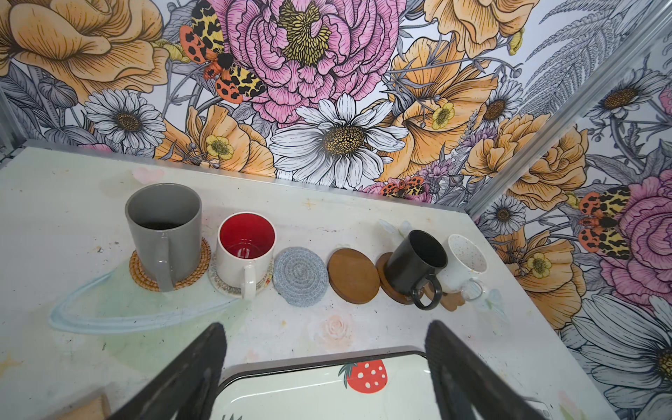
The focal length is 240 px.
### Tell me how long the grey mug @ 164,206 is, end to end.
Options: 5.2 inches | 1.9 inches | 3.7 inches | 2.6 inches
5.2 inches

### the grey-blue crochet coaster @ 299,272 how wide
Options: 1.3 inches | 4.1 inches | 7.4 inches | 2.3 inches
4.1 inches

### What's the z-distance of the black mug @ 418,258 from the camera?
Options: 9.9 inches | 3.6 inches | 16.3 inches | 6.0 inches
16.3 inches

### ok so the rattan coaster @ 141,279 and the grey-blue crochet coaster @ 299,272, which one is further away from the camera in this shot
Options: the rattan coaster | the grey-blue crochet coaster
the grey-blue crochet coaster

